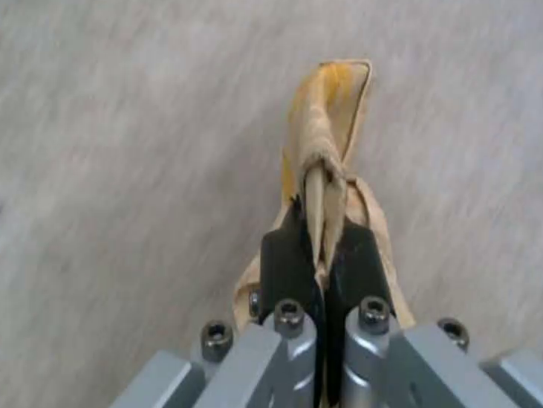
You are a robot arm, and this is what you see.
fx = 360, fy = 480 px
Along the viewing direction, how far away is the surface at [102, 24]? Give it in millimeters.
168

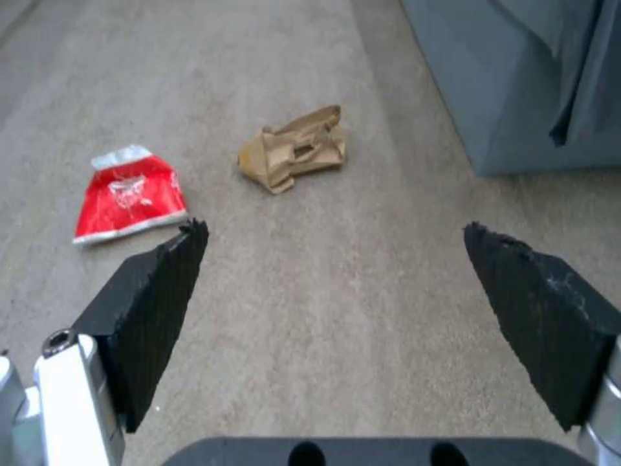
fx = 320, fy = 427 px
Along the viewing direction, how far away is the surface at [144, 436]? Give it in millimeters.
332

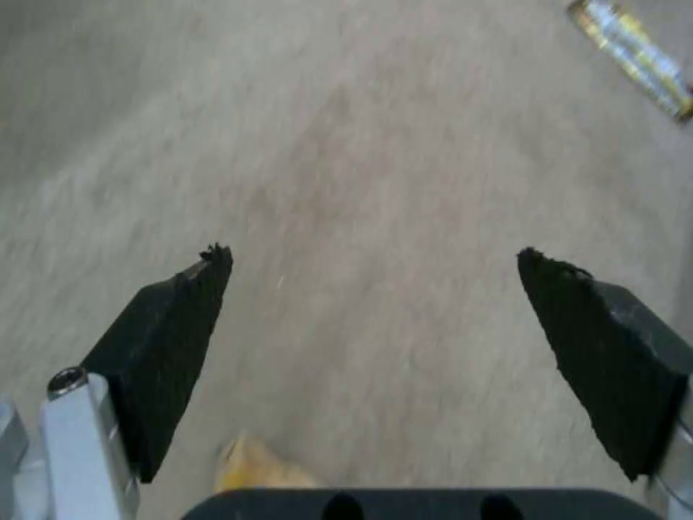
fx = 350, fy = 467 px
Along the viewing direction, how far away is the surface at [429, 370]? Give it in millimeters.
285

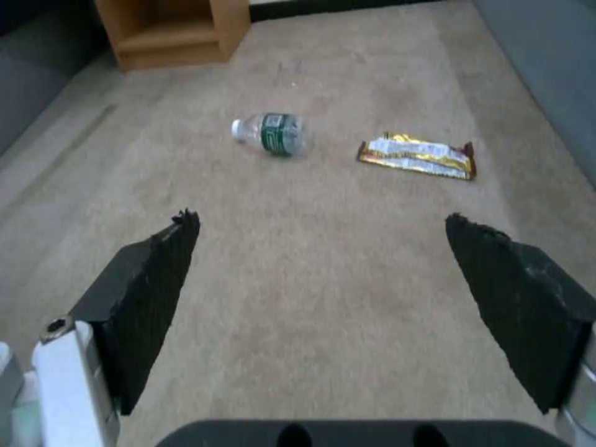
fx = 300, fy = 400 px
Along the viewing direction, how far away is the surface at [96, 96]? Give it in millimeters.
941

